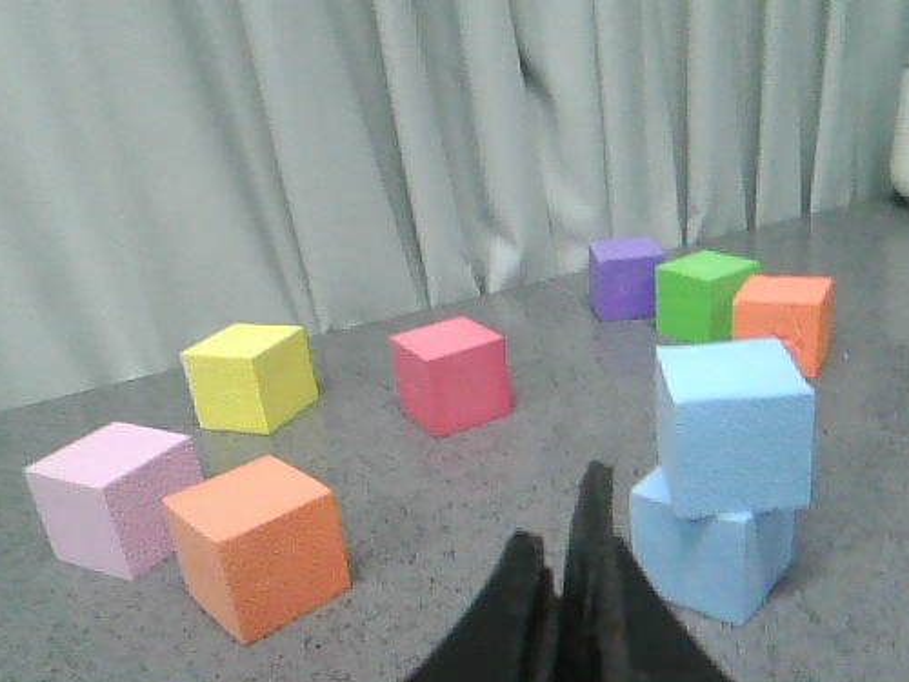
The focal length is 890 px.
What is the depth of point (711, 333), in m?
0.724
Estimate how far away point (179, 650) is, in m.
0.431
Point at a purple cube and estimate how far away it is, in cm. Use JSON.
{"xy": [624, 262], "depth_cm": 77.7}
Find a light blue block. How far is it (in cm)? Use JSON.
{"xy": [733, 401], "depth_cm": 37.4}
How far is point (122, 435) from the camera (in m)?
0.517
